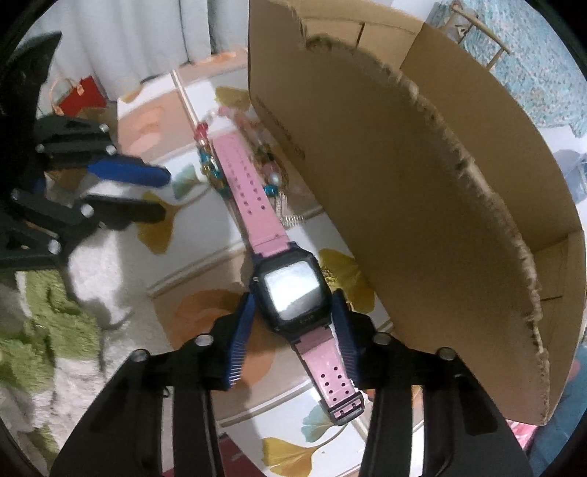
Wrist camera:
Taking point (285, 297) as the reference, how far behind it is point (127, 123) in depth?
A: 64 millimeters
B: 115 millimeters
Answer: A
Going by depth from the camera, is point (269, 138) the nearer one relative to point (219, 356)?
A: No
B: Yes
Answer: A
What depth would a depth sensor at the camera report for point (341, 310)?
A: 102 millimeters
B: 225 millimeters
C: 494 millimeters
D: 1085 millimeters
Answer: A
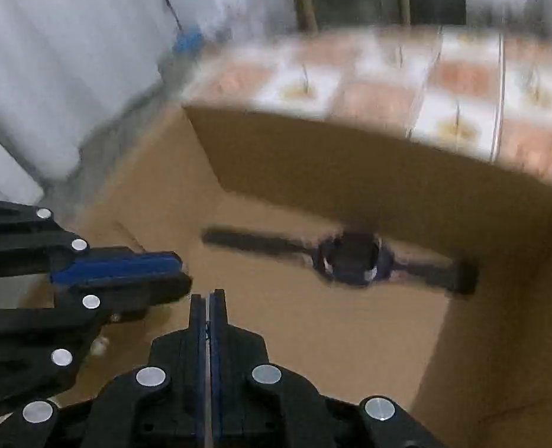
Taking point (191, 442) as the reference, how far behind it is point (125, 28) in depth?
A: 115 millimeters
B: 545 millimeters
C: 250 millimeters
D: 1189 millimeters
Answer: D
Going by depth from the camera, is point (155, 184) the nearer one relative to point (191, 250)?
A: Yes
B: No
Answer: A
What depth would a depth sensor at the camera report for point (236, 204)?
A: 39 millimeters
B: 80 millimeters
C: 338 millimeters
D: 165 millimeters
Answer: C
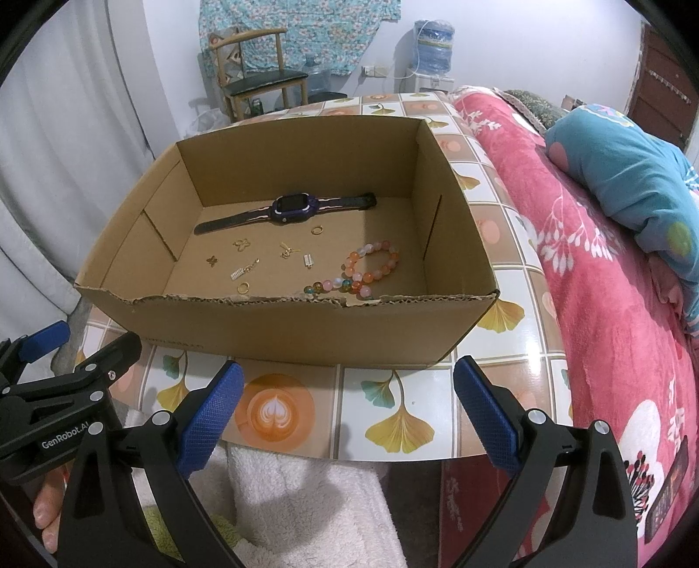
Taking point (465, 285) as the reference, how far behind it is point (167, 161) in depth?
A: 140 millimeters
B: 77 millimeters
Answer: B
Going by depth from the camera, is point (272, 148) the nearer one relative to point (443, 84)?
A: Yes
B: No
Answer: A
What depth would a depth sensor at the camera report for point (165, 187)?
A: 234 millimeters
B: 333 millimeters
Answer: A
